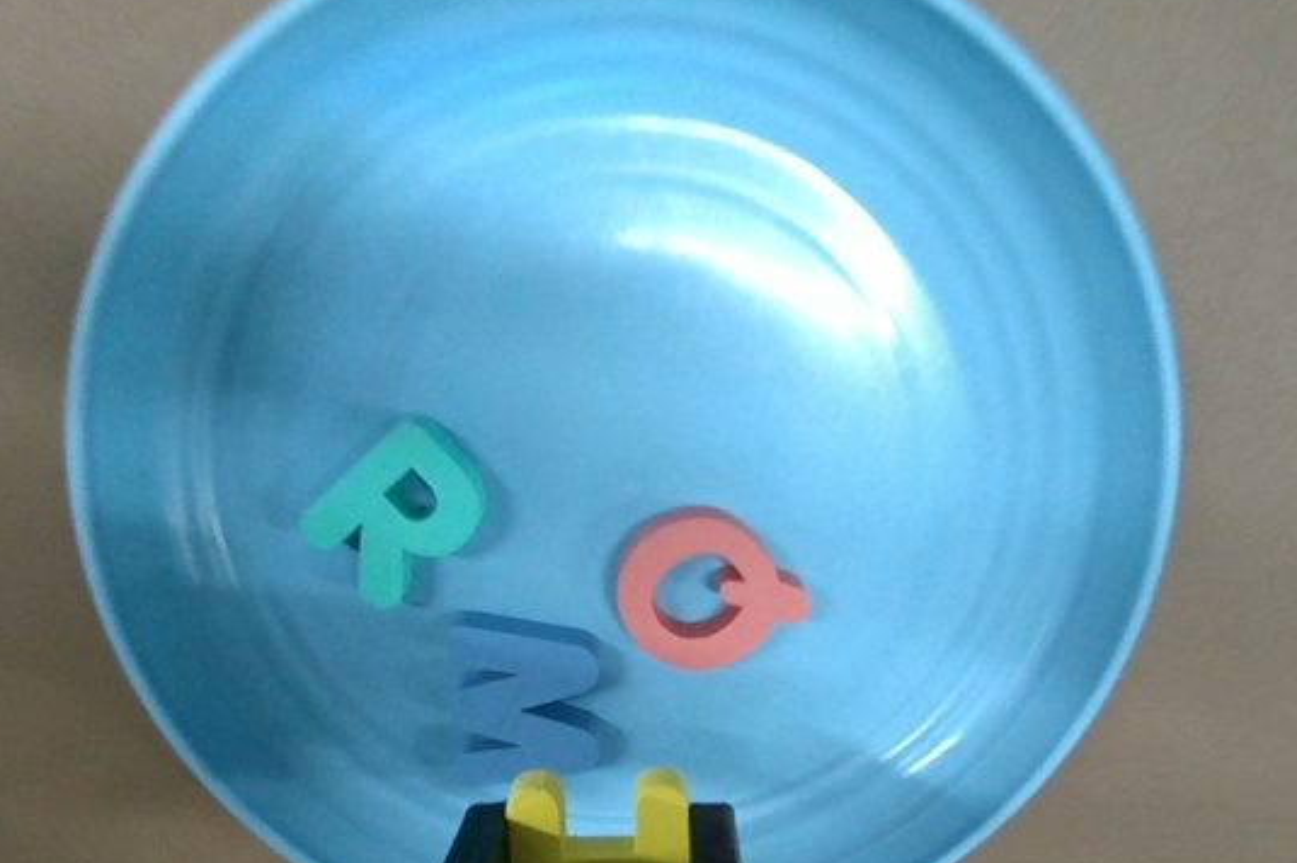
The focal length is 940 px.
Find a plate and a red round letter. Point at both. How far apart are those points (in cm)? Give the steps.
Plate: pixel (682, 243), depth ~ 17.5 cm
Red round letter: pixel (701, 587), depth ~ 19.0 cm
Offset in the image plane ~ 6.6 cm
Depth offset = 19.0 - 17.5 = 1.5 cm
Distance = sqrt(offset in the image plane**2 + depth offset**2) = sqrt(6.6**2 + 1.5**2) = 6.8 cm
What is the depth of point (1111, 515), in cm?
17.6
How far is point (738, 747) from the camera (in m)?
0.203
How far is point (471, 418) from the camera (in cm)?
18.2
